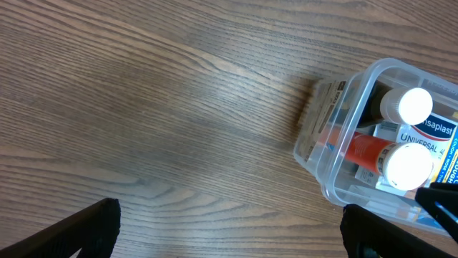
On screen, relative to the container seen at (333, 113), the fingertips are lower.
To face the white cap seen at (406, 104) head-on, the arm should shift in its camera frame up.
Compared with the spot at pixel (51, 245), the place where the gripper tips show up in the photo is higher.
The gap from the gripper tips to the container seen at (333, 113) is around 167 mm.
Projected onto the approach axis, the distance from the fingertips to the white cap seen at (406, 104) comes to 98 mm.
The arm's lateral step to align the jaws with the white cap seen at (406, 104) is 137 mm right.
